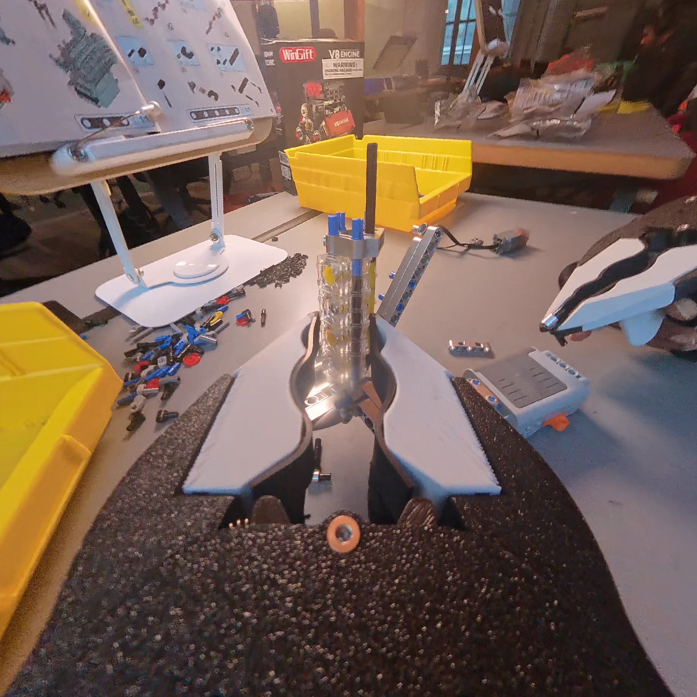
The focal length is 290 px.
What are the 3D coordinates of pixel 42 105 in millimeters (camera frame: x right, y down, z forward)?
(-219, -174, 209)

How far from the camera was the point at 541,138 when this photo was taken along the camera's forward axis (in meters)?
0.628

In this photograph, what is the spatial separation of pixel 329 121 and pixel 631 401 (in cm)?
70.9

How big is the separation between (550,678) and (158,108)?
41.4 cm

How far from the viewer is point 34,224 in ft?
8.972

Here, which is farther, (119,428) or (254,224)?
(254,224)

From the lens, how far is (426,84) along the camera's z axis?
10.875 feet

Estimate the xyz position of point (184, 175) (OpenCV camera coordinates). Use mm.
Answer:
(-1038, -1096, 1849)

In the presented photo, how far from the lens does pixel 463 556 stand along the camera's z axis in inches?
1.94

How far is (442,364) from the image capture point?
275mm

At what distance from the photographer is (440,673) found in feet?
0.125

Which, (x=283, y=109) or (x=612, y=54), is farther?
(x=612, y=54)

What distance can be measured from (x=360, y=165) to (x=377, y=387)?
475 millimetres

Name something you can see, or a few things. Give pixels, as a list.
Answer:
- bins [377, 177]
- glossy clear-plastic engine block [345, 301]

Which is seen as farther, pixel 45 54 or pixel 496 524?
pixel 45 54

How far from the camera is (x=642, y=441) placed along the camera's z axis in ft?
0.693

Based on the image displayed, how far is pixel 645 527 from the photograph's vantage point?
17.2 centimetres

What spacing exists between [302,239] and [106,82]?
0.285m
